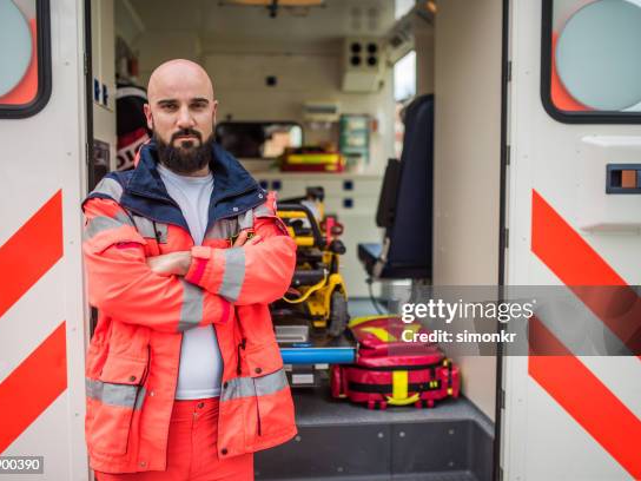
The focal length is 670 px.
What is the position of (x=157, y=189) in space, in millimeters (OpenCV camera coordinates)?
(-436, -137, 1789)

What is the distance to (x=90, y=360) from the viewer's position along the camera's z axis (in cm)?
177

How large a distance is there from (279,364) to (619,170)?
1492mm

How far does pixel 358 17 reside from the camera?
6971mm

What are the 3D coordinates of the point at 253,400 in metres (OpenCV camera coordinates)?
(-0.18, 0.43, 1.81)

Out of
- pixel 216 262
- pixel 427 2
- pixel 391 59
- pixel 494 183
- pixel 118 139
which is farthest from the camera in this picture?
pixel 391 59

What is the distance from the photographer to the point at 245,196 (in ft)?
6.23

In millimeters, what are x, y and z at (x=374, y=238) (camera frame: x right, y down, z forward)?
(580, -19, 7236)

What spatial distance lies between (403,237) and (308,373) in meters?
1.23

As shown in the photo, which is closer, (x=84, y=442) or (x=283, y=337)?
(x=84, y=442)

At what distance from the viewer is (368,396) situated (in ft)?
10.7

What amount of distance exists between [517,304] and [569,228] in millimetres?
357

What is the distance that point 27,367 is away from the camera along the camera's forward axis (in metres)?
2.40

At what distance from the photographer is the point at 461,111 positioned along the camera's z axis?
3.34 meters

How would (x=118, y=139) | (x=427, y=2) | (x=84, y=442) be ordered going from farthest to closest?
(x=427, y=2)
(x=118, y=139)
(x=84, y=442)

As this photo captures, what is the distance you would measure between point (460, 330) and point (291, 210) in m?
1.08

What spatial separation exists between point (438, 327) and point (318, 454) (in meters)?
0.80

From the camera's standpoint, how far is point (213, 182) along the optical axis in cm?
194

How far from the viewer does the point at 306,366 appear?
3.25 metres

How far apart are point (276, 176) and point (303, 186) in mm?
310

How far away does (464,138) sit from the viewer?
330 centimetres

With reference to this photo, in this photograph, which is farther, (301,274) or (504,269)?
(301,274)

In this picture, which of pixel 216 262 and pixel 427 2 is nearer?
pixel 216 262
